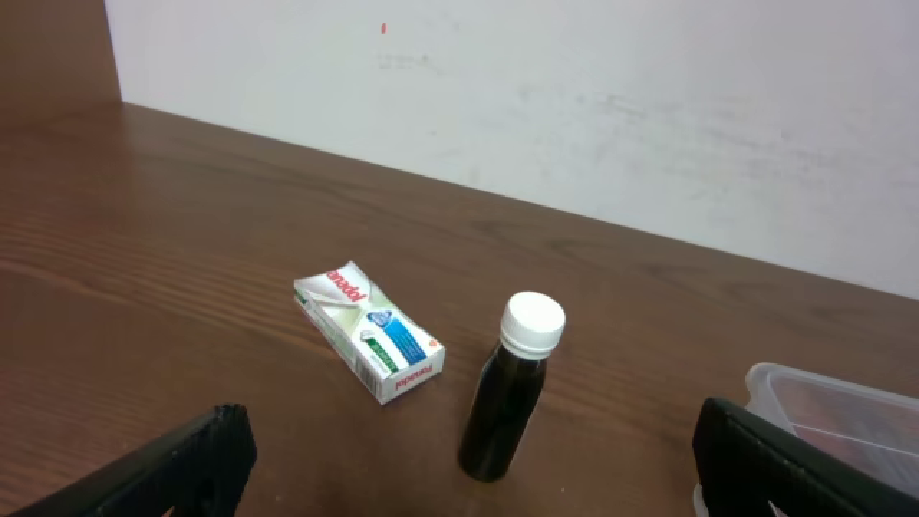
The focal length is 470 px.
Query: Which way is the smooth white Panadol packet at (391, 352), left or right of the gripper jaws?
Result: I'm going with left.
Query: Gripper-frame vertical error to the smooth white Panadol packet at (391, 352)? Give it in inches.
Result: You'd move 4.3 inches down.
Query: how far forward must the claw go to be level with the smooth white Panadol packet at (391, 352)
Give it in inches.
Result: About 6.6 inches.
